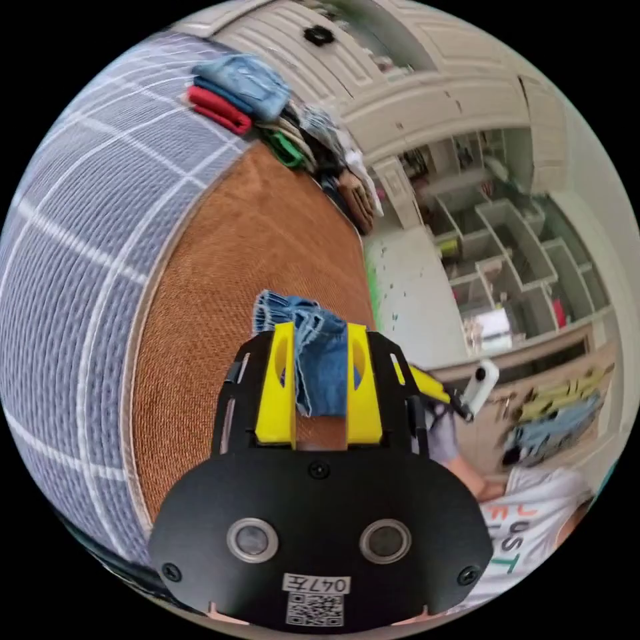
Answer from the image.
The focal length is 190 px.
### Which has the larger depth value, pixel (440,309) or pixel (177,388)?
pixel (440,309)

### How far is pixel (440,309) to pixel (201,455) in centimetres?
223.2 cm

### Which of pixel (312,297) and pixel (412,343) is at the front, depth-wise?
pixel (312,297)

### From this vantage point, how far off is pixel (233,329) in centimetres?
29.3 cm

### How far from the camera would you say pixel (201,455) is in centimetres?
18.7 cm

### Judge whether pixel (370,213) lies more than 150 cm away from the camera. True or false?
false

